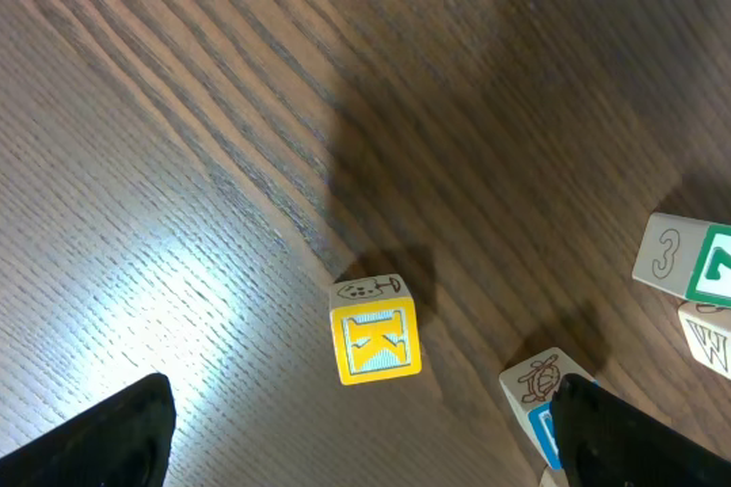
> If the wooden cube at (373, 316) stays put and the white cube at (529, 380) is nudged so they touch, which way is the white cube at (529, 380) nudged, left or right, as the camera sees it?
Left
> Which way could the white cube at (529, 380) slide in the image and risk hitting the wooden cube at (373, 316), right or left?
Left
